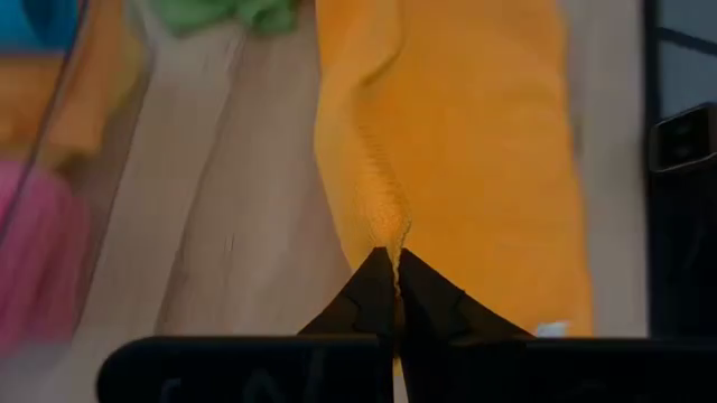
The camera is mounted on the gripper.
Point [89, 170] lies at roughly 22 centimeters from the camera.
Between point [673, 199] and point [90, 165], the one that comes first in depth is point [90, 165].
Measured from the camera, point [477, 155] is 26 centimeters away.
